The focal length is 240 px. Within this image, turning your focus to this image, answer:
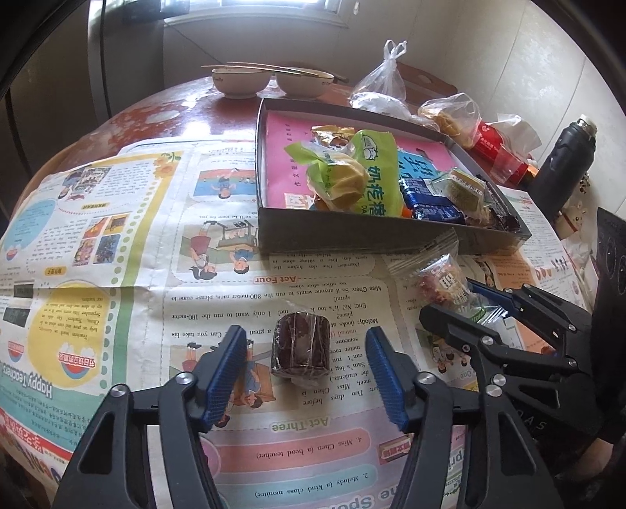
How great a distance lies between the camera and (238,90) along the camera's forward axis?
0.33m

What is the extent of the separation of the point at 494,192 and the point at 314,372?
0.25 m

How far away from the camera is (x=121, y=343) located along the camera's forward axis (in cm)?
10.5

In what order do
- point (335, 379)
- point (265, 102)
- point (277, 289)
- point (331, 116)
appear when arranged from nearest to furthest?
point (335, 379) < point (277, 289) < point (265, 102) < point (331, 116)

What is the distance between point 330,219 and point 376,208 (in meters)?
0.04

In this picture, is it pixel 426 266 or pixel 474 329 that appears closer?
pixel 474 329

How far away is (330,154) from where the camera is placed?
129 millimetres

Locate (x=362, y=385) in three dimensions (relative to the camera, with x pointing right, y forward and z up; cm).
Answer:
(3.0, 12.0, -6.4)

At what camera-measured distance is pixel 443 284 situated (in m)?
0.14

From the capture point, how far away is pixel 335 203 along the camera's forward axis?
132mm

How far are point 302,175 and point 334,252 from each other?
0.277 ft

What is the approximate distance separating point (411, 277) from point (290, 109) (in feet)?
0.85

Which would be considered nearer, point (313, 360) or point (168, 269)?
point (313, 360)

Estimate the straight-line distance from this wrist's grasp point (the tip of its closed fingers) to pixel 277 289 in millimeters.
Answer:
32

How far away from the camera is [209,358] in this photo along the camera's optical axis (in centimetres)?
8.5

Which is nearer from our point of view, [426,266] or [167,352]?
[167,352]

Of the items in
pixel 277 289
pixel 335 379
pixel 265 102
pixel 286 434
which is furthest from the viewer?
pixel 265 102

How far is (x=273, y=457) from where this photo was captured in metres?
0.09

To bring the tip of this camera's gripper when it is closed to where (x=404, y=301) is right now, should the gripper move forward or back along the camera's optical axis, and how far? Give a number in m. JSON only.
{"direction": "forward", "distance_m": 0.026}

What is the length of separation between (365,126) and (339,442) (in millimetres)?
361

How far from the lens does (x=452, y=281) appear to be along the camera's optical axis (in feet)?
0.45

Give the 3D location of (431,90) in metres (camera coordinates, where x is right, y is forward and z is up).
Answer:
(0.657, 0.902, 0.945)

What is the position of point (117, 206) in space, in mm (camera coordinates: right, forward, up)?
(-169, 160, 55)

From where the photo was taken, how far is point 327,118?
0.938ft

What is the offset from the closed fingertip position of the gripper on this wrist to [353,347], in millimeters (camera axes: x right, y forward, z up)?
(26, 3, -11)

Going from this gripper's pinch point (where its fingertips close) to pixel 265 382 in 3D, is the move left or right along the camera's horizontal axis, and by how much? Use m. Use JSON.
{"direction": "left", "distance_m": 0.022}

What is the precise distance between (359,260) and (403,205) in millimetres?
57
